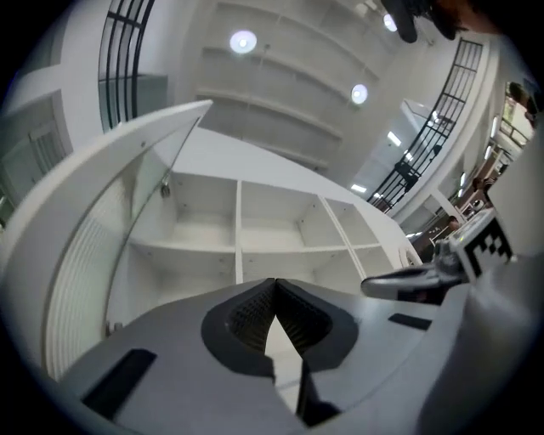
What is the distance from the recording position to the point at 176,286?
0.36 meters

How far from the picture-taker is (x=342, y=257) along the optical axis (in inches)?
17.78

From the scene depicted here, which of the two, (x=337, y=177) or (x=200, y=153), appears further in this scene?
(x=337, y=177)

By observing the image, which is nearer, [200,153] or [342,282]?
[342,282]

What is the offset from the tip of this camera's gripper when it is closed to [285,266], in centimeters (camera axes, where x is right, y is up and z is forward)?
(3.4, -12.8, 33.4)

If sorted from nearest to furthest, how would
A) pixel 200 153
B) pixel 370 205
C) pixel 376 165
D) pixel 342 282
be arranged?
1. pixel 342 282
2. pixel 200 153
3. pixel 370 205
4. pixel 376 165

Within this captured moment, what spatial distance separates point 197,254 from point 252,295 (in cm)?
26.8

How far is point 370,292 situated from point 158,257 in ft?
1.54

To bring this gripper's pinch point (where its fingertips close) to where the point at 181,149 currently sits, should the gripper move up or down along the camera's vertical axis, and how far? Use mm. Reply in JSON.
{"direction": "up", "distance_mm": 270}

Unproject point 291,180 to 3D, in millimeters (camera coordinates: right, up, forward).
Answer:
(174, 336, 1176)

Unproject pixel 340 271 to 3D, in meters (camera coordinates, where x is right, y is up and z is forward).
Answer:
(0.263, -0.218, 0.449)

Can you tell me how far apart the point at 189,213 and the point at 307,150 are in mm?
4839

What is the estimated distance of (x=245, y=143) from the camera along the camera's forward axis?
152.4 cm

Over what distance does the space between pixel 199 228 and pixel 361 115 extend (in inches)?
207.91

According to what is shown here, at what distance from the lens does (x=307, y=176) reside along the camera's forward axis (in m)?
1.39

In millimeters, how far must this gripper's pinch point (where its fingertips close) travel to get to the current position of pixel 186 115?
296

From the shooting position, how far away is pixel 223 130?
341.3cm

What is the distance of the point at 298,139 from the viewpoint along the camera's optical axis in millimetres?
4059

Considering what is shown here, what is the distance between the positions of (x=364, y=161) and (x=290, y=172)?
14.852ft

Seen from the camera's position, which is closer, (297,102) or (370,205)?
(370,205)

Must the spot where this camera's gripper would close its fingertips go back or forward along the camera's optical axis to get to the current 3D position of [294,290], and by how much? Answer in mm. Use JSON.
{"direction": "back", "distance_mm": 23}

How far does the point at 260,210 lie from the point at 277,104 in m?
4.08

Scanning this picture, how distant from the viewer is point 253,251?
313 mm

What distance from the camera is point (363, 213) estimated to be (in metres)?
1.29

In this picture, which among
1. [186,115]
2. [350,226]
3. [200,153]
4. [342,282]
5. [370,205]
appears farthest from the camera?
[370,205]

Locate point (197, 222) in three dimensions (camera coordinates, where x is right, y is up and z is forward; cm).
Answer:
(-36.9, -3.0, 57.1)

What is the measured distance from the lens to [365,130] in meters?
3.42
